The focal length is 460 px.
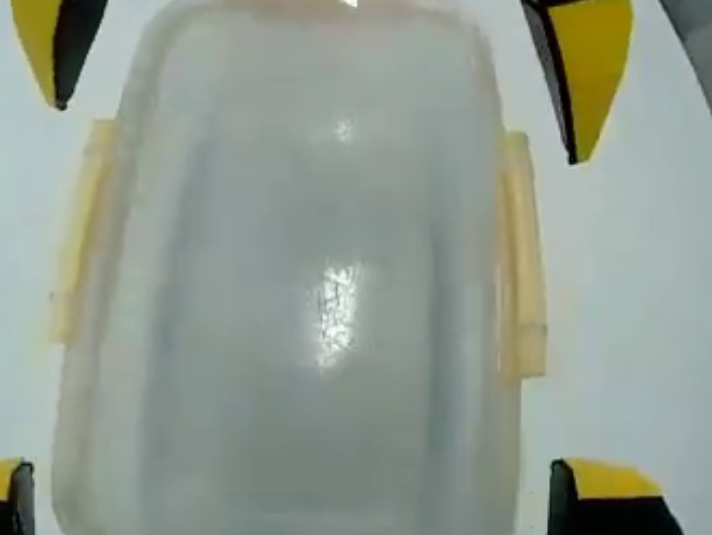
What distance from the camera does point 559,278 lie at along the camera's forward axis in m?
0.181

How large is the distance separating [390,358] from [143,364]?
0.096m

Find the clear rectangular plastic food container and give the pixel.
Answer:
(301, 271)

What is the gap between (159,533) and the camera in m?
0.145

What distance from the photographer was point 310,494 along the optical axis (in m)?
0.154

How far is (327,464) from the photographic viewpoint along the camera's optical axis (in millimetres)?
157

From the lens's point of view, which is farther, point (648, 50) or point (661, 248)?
point (648, 50)

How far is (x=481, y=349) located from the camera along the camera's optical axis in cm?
17.1

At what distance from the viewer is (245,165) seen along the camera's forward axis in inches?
7.40

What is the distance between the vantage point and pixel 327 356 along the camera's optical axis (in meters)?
0.168

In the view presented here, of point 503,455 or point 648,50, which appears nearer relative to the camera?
point 503,455

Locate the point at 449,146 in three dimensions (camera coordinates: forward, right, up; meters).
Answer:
(0.195, 0.042, 0.053)

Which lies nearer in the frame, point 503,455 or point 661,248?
point 503,455

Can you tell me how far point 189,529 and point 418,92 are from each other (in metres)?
0.212

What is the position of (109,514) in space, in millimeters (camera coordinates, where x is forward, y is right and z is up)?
(146, -96, -101)

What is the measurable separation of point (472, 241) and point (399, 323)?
0.046 m

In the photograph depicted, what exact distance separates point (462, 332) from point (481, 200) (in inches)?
2.23

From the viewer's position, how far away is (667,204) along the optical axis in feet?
0.636
